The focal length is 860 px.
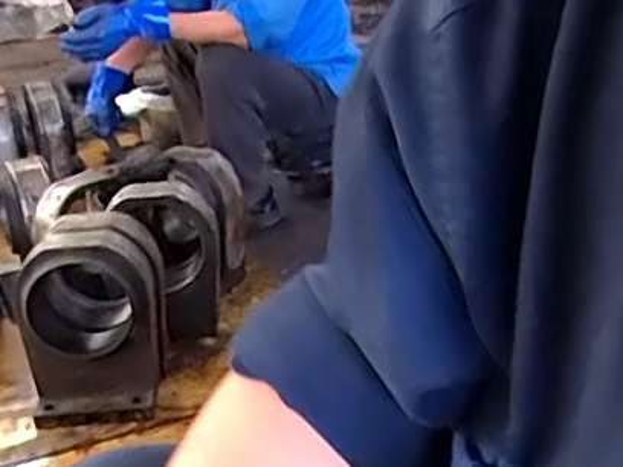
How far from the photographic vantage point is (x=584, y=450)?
0.907 ft

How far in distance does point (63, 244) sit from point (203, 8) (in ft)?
2.676

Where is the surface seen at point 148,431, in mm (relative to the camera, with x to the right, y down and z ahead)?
(-261, 317, 1376)

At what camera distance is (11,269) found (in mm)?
2039

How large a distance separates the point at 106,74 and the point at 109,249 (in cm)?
83.2

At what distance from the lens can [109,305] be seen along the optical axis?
154.5 centimetres

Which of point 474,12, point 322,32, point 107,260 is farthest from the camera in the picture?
point 322,32

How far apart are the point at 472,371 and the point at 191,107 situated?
2341 mm

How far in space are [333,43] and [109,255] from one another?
39.74 inches

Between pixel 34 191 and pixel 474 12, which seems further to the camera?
pixel 34 191

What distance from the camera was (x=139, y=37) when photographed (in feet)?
6.504

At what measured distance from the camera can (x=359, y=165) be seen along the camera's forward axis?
1.042ft

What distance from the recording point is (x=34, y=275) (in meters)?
1.349

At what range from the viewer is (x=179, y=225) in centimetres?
182.2

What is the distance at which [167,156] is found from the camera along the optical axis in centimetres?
173.0

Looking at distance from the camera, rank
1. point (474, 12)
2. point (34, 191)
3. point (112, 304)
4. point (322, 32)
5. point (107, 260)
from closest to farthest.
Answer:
1. point (474, 12)
2. point (107, 260)
3. point (112, 304)
4. point (34, 191)
5. point (322, 32)

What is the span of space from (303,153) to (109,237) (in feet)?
3.500

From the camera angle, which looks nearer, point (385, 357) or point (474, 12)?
point (474, 12)

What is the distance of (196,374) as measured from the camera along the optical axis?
1530 millimetres

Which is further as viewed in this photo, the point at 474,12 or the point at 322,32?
the point at 322,32

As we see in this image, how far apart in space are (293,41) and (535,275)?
1.812m

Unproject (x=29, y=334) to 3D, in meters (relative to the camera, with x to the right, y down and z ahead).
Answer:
(-0.449, 0.162, 1.364)

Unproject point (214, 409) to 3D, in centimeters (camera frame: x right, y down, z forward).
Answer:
(-4.2, 7.6, 37.2)
